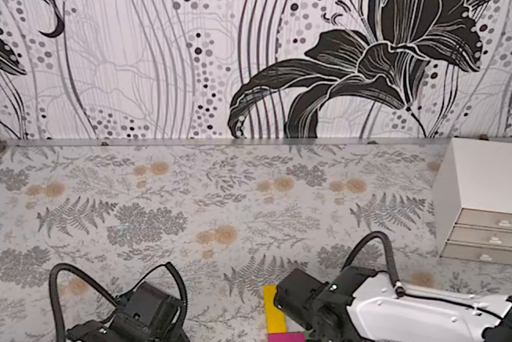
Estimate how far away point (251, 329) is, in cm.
96.1
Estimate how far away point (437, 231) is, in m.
1.080
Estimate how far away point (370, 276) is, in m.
0.672
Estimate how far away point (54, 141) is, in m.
1.268
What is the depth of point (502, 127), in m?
1.256
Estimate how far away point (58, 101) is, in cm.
119.6
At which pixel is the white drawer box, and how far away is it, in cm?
(498, 210), 92.2 cm
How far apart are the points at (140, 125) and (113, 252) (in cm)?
31.6
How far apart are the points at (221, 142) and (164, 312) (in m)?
0.622
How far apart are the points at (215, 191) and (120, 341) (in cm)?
55.3
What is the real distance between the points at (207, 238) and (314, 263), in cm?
20.5
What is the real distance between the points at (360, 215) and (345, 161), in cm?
14.5
